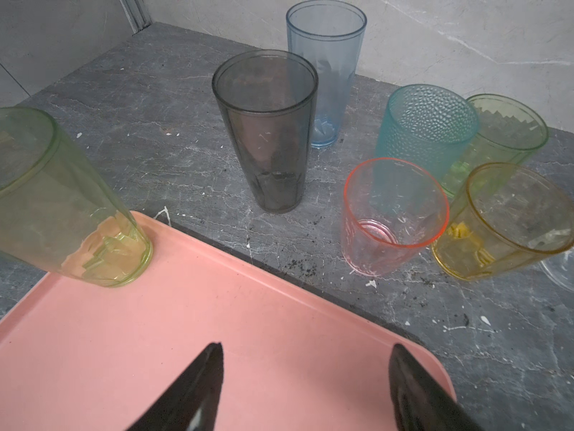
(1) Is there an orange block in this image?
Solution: no
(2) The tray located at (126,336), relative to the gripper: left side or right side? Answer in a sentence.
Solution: In the photo, the tray located at (126,336) is found to the left of the gripper.
